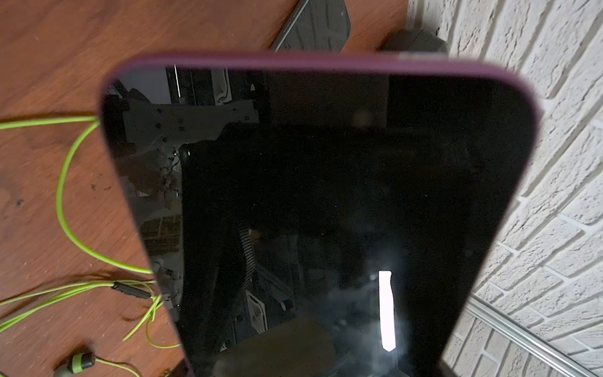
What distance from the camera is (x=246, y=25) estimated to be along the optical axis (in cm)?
22.0

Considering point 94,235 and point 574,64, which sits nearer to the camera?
point 94,235

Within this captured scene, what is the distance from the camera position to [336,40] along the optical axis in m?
0.30

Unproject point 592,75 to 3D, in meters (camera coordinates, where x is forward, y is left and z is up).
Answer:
(0.322, -0.332, 0.120)

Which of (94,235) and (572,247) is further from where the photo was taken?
(572,247)

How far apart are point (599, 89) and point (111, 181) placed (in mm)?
495

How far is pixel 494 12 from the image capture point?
348mm

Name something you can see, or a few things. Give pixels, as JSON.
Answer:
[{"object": "dark screen", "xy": [352, 199]}]

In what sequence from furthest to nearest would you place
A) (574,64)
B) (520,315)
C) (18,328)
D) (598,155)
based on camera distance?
1. (520,315)
2. (598,155)
3. (574,64)
4. (18,328)

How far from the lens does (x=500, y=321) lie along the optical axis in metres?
0.74

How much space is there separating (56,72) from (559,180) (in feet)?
1.89

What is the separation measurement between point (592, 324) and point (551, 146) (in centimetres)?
42.1

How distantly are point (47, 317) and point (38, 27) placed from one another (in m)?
0.17

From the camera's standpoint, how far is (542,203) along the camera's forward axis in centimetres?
46.6

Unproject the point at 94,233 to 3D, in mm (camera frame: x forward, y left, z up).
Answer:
(198, 136, -28)

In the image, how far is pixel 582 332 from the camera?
23.27 inches

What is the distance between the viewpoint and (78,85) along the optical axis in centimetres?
15.8

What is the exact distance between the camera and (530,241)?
533 millimetres
